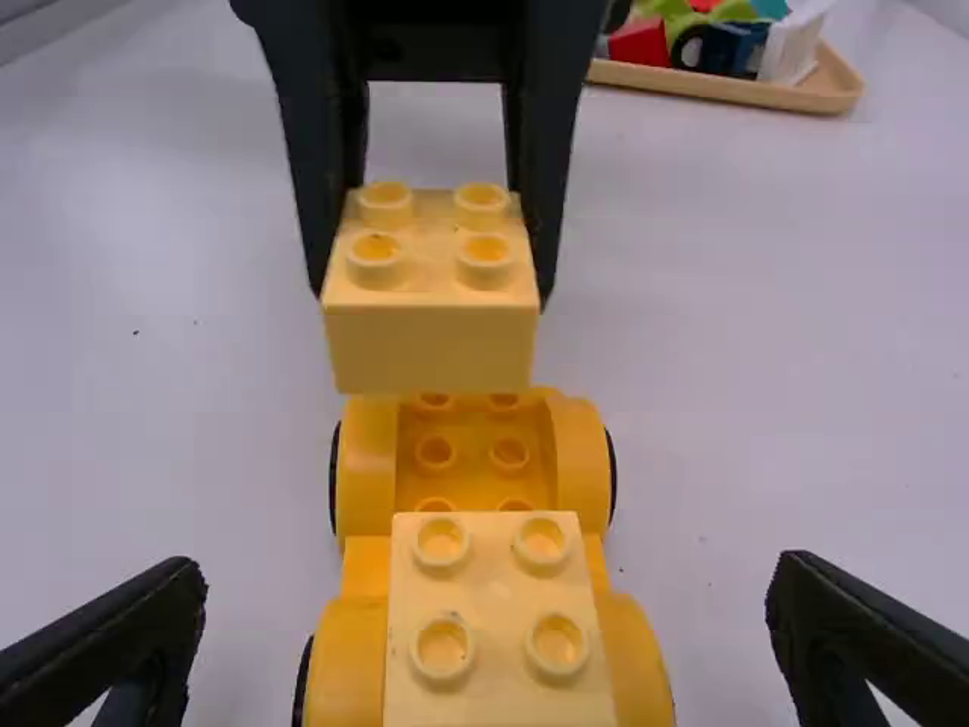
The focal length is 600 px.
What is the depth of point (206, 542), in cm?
13.5
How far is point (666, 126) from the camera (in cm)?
32.8
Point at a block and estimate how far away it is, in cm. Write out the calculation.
Position in the image: (429, 299)
Edge pixels: (323, 287), (536, 287)
Span in the image = 536 − 323 = 213 px
Real span ≈ 3.2 cm
Depth = focal length × real span / span in the image = 600 × 3.2 / 213 = 9.0 cm
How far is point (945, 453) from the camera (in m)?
0.172
